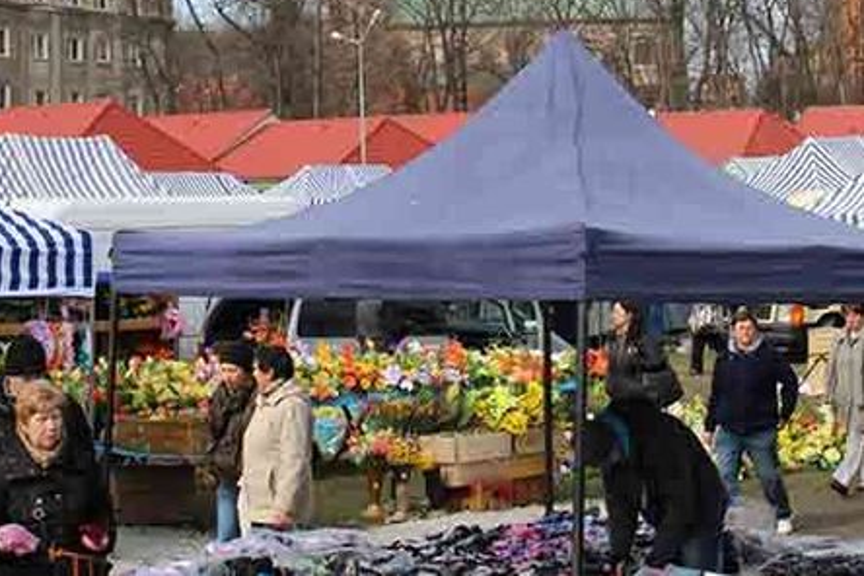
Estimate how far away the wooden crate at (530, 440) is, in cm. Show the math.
Opposite edges: (513, 440), (543, 440)
Real size ~ 23.7 cm
Size in pixels = 543 - 513 = 30 px
Focal length ~ 2030 px
Depth = focal length * real size / size in pixels = 2030 * 23.7 / 30 = 1603.7 cm
